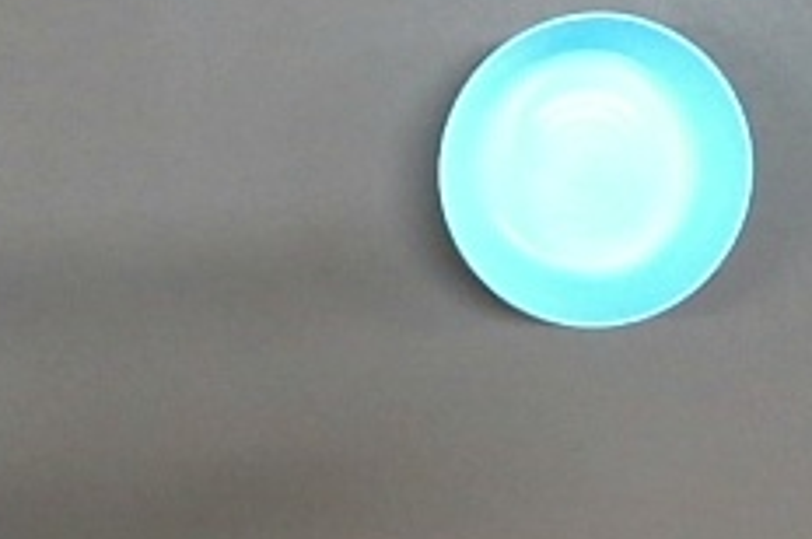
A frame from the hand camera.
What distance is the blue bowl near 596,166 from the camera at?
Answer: Roughly 55.4 cm.
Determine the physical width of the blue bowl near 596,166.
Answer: I'd put it at 12.5 cm.
